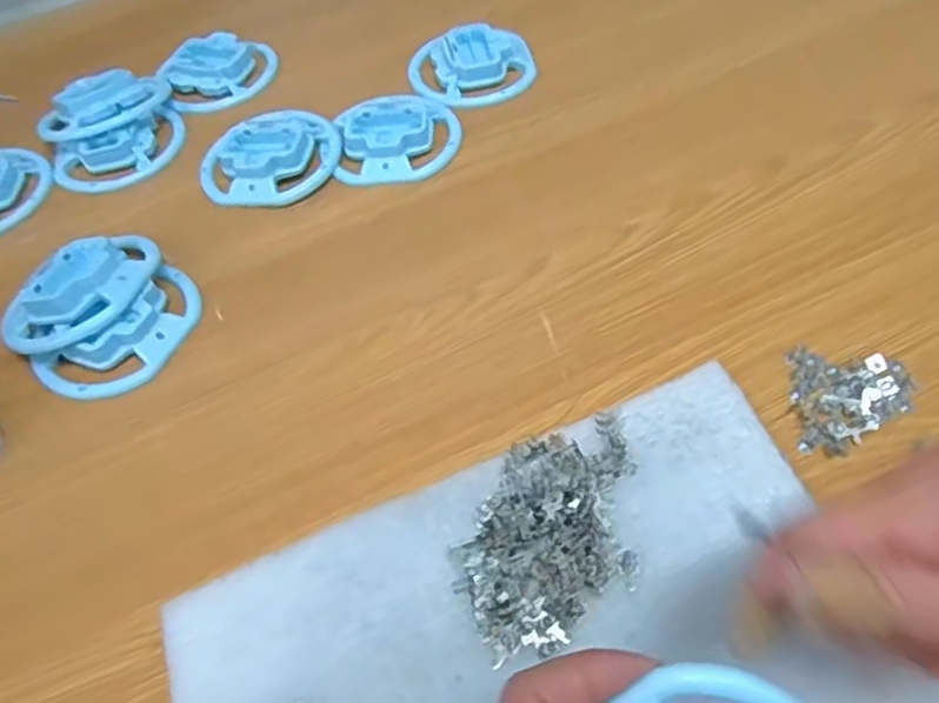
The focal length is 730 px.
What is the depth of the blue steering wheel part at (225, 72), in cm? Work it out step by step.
Edge pixels: (172, 103), (279, 61)
Real size ≈ 9.7 cm
Size in pixels = sqrt((279 - 172)^2 + (103 - 61)^2) = 115 px
Depth = focal length * real size / size in pixels = 730 * 9.7 / 115 = 61.6 cm
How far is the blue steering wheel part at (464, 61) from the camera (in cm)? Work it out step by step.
Edge pixels: (409, 81), (531, 52)
Real size ≈ 10.0 cm
Size in pixels = sqrt((531 - 409)^2 + (81 - 52)^2) = 125 px
Depth = focal length * real size / size in pixels = 730 * 10.0 / 125 = 58.4 cm
